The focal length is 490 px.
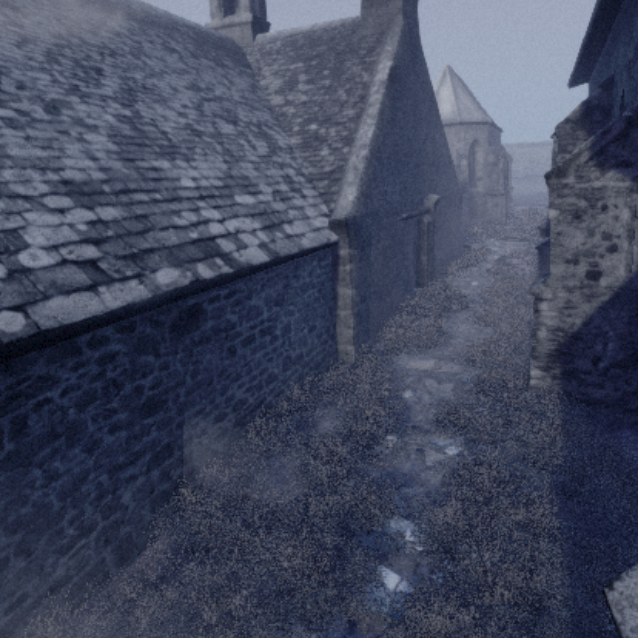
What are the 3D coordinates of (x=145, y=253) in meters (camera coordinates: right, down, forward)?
(-2.04, -0.81, 5.87)

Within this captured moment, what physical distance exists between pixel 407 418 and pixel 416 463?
1.35 m

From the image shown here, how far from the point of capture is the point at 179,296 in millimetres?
5843

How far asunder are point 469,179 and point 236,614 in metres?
35.9

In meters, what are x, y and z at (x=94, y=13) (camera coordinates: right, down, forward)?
(-4.95, -6.79, 10.39)

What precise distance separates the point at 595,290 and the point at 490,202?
102ft

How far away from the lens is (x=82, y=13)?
9.95m

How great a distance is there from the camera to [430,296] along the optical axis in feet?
49.2

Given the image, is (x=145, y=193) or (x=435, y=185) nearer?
(x=145, y=193)

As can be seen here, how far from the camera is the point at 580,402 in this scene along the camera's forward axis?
8.14 metres

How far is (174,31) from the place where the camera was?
13037 millimetres

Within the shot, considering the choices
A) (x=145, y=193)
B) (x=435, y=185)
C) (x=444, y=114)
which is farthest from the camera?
(x=444, y=114)

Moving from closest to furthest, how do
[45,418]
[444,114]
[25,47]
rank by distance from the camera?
[45,418], [25,47], [444,114]

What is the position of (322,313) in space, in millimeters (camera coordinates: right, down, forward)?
(97, -159, 9897)

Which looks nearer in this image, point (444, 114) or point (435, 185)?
point (435, 185)

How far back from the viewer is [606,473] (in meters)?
6.13

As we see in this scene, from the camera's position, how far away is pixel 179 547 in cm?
601

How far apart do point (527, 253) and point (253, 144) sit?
15.6 metres

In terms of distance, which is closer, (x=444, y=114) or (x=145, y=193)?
(x=145, y=193)

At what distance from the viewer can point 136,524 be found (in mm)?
5853

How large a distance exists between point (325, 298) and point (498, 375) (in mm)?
3562

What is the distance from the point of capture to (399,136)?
13244 mm

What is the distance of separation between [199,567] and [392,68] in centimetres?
1205
